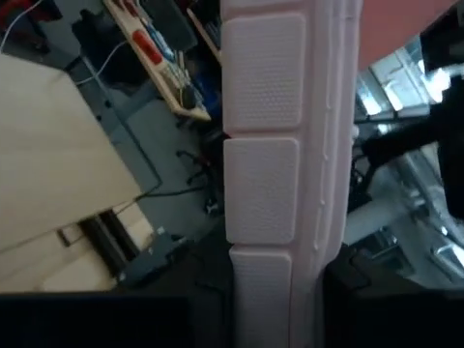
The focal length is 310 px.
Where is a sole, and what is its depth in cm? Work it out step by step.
Position in the image: (289, 39)
Edge pixels: (225, 174), (348, 174)
Span in the image = 348 − 225 = 123 px
True span ≈ 2.8 cm
Distance from the camera = focal length × true span / span in the image = 310 × 2.8 / 123 = 7.1 cm
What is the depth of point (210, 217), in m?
3.379
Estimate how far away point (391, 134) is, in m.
0.491
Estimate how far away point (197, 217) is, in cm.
308.7
